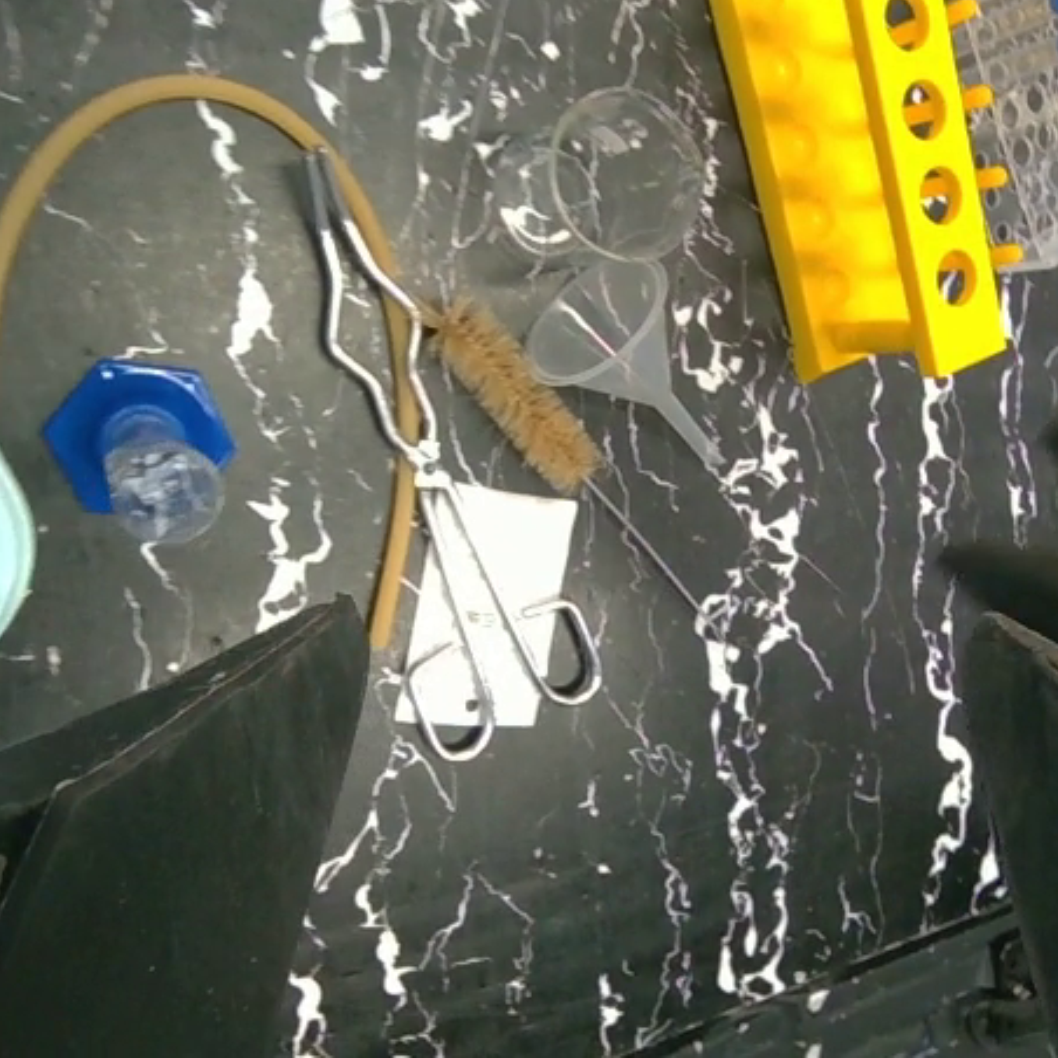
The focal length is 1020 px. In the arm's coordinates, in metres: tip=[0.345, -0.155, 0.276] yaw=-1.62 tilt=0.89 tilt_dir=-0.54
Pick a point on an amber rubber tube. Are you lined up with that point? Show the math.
Amber rubber tube: pixel (169, 87)
Spot straight below the gripper: (309, 477)
Offset right in the image ≈ -0.040 m
Offset up in the image ≈ 0.130 m
Image right, in the arm's axes = (cos(yaw), sin(yaw)) = (cos(-1.62), sin(-1.62)) = (-0.049, -0.999)
Image up, in the arm's axes = (-sin(yaw), cos(yaw)) = (0.999, -0.049)
Move = offset right × image right + offset up × image up = -0.040 × (-0.049, -0.999) + 0.130 × (0.999, -0.049) = (0.132, 0.034) m
Target = tip + move = (0.345, -0.155) + (0.132, 0.034) = (0.477, -0.121) m
Length of the move = √(0.132² + 0.034²) = 0.136 m
Lined up (within 0.02 m)? 0.136 ≥ 0.02, so no
